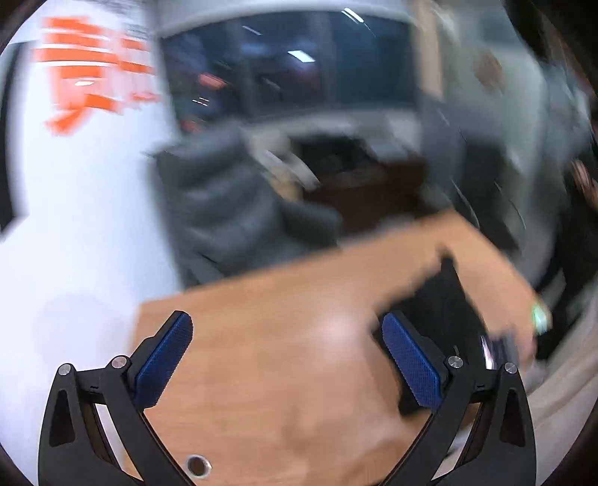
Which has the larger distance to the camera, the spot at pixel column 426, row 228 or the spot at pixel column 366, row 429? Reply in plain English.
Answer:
The spot at pixel column 426, row 228 is more distant.
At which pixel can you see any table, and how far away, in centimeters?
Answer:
column 262, row 299, 71.5cm
